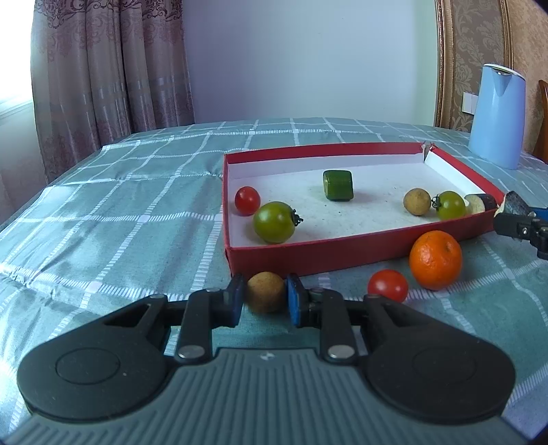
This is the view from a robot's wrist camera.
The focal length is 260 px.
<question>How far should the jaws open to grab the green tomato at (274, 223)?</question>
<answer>~0.035 metres</answer>
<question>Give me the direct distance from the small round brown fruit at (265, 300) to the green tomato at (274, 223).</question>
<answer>~0.074 metres</answer>
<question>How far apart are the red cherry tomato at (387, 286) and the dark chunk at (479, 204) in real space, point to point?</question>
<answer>~0.166 metres</answer>
